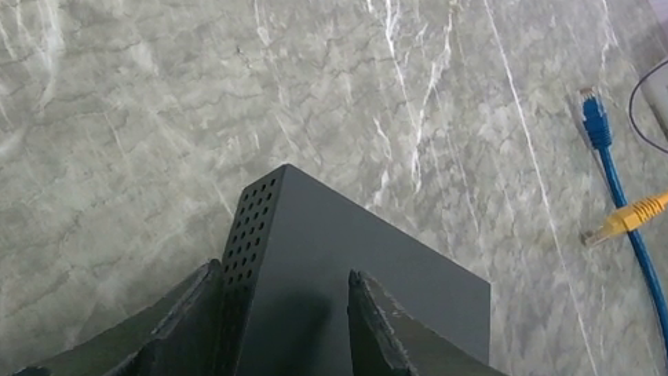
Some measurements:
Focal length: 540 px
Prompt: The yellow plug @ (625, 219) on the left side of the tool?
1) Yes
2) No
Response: 2)

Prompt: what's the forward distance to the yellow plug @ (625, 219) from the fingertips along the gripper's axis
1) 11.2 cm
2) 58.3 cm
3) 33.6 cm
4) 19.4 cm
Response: 1)

